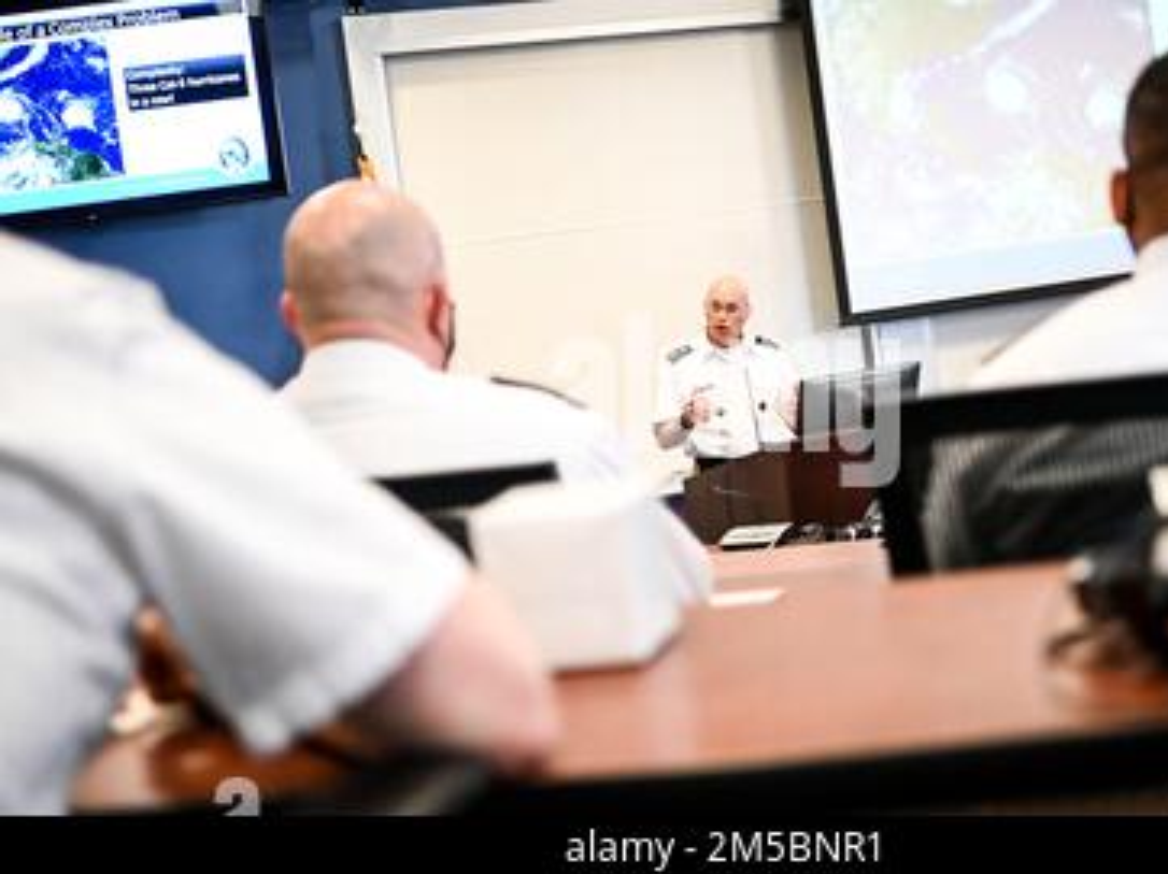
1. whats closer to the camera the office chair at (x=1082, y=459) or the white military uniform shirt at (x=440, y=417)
the office chair
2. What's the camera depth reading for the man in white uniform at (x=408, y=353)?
2.37 metres
